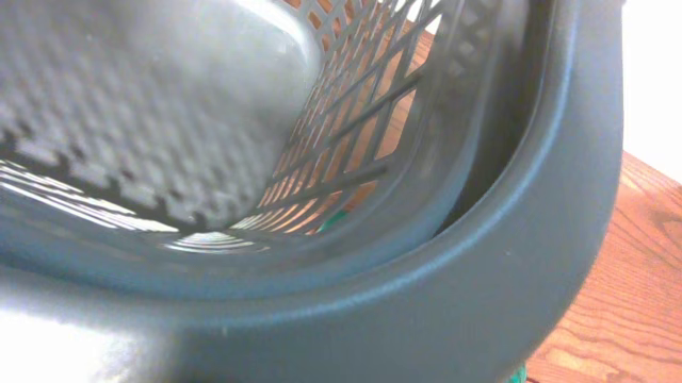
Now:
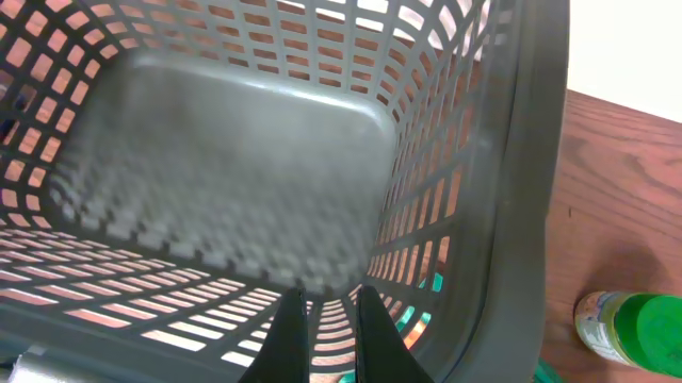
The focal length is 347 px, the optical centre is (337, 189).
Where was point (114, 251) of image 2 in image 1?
out of view
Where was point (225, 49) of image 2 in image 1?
out of view
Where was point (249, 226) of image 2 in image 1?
[104, 135]
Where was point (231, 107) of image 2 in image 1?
out of view
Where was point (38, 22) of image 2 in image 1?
out of view
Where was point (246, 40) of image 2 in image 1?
out of view
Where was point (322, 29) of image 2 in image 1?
out of view
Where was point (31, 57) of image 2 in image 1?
out of view
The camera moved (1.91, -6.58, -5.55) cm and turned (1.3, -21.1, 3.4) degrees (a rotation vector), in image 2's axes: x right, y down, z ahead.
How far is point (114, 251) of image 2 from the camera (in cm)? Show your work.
Same point in image 1: out of view, so can't triangulate
Depth ~ 33.9 cm
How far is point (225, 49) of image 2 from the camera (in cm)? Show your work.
Same point in image 1: out of view, so can't triangulate
Depth ~ 37.4 cm
